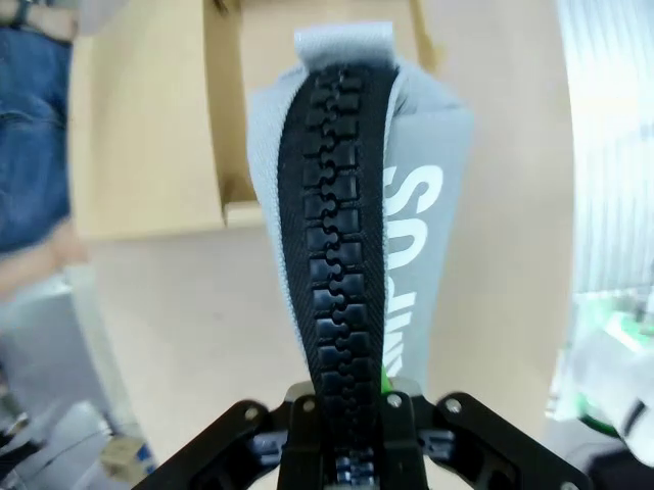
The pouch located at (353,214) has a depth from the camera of 0.081 m.
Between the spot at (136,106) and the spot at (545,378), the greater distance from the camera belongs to the spot at (545,378).
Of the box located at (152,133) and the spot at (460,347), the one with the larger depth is the spot at (460,347).
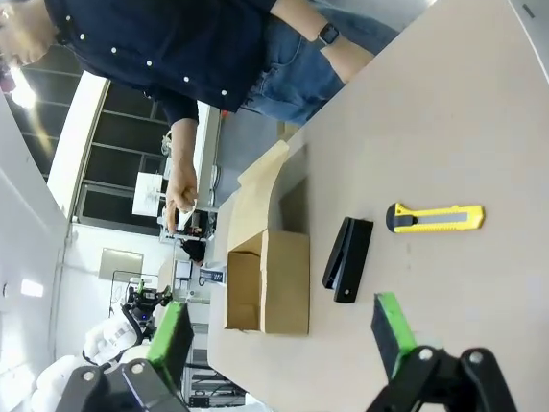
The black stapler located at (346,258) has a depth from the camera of 0.464 m.
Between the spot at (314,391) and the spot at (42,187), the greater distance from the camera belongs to the spot at (42,187).
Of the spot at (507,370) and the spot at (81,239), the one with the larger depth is the spot at (81,239).
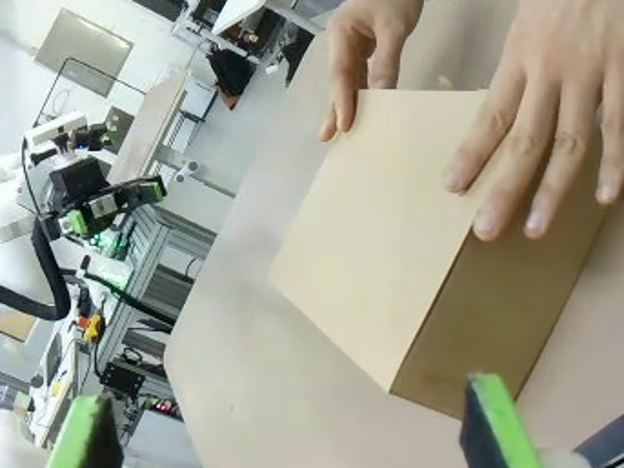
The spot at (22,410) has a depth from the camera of 2.453 m.
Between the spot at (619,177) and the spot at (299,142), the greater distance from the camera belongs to the spot at (299,142).
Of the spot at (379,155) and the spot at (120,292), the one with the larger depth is the spot at (120,292).
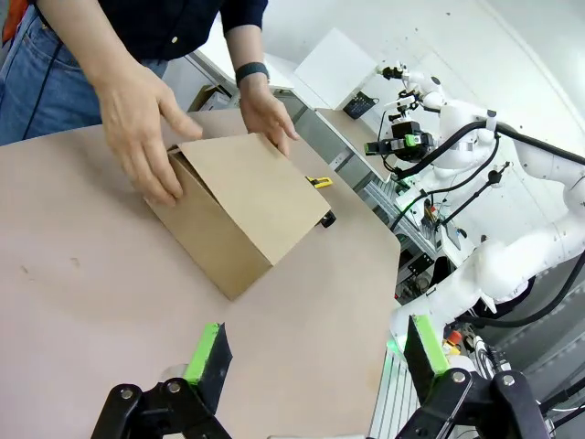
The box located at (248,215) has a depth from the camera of 0.389 m.
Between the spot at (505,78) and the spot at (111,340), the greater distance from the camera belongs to the spot at (505,78).
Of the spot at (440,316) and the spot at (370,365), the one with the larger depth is the spot at (440,316).
